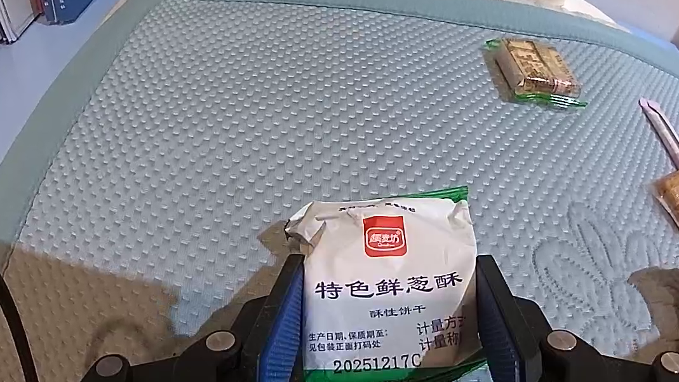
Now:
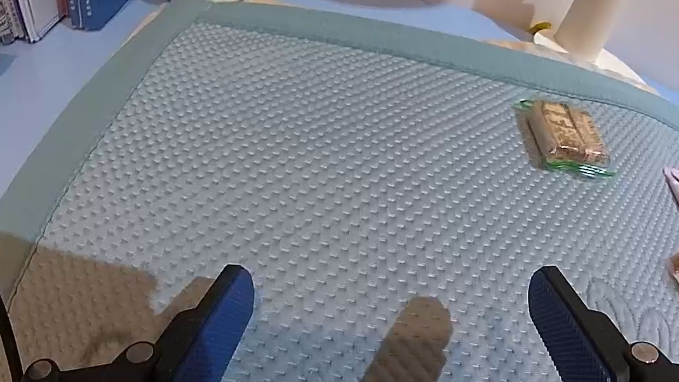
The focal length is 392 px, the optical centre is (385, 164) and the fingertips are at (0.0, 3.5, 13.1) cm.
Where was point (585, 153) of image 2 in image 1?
[554, 84]
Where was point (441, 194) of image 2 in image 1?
[411, 129]
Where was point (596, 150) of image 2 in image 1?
[565, 80]
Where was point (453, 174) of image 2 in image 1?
[423, 111]
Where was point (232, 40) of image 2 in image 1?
[200, 11]
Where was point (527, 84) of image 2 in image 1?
[493, 26]
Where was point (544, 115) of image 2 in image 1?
[510, 51]
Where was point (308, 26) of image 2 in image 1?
out of view
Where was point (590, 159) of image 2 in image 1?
[560, 89]
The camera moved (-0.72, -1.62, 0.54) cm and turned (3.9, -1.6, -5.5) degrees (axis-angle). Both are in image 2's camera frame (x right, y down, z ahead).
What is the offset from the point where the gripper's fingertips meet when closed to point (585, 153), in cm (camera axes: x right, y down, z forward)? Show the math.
Match in image 1: (554, 84)
Lens distortion: too large to triangulate
Estimated depth ≈ 21.4 cm
Right of the camera ≈ 12.1 cm
Down from the camera ≈ -0.7 cm
Offset = (right, down, depth) - fingertips = (12.1, -0.7, 21.4) - (0.0, 3.5, 13.1) = (12.1, -4.2, 8.3) cm
Would the fingertips close on that exact spot? no
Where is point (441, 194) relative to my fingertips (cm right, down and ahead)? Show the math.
Match in image 1: (411, 129)
Lens distortion: small
Without the rotation = (411, 129) rotated by (-3.9, 1.6, 5.5) degrees = (424, 159)
Shift in y = 159 - 194 = -35 px
Pixels from centre = 159 - 164 = -5 px
Depth = (focal length · move down - pixels from centre · move ahead) / shift = (392 · (-1.62) - (-5) · 0.54) / (-35) = (-635.04 - (-2.7)) / (-35) = -632.34 / (-35) = 18.1 cm
Right of the camera = (x - centre x) · depth / focal length = (441 - 385) · 18.1 / 392 = 2.6 cm
Down from the camera = (y - centre y) · depth / focal length = (194 - 164) · 18.1 / 392 = 1.4 cm
Offset = (right, down, depth) - fingertips = (2.6, 1.4, 18.1) - (0.0, 3.5, 13.1) = (2.6, -2.1, 5.0) cm
Would the fingertips close on that exact spot? no
